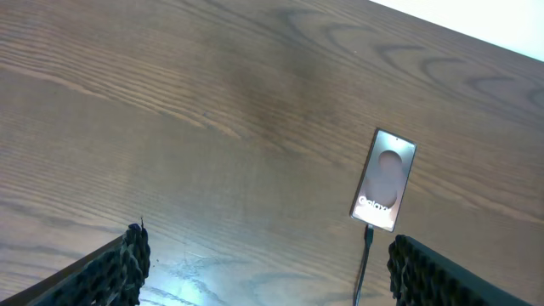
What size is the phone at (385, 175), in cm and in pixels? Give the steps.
True size ≈ 16.1 cm
Endpoints: (370, 223), (398, 136)
Apparent size = sqrt((398 - 370)^2 + (223 - 136)^2) = 91 px
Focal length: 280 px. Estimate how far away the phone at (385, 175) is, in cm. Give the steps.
Distance from the camera = focal length * true size / apparent size = 280 * 16.1 / 91 = 49.5 cm
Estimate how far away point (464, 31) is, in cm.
56.2
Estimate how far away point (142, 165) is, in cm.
42.8
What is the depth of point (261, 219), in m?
0.44
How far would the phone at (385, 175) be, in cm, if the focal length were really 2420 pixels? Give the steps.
Distance from the camera = focal length * true size / apparent size = 2420 * 16.1 / 91 = 428.2 cm
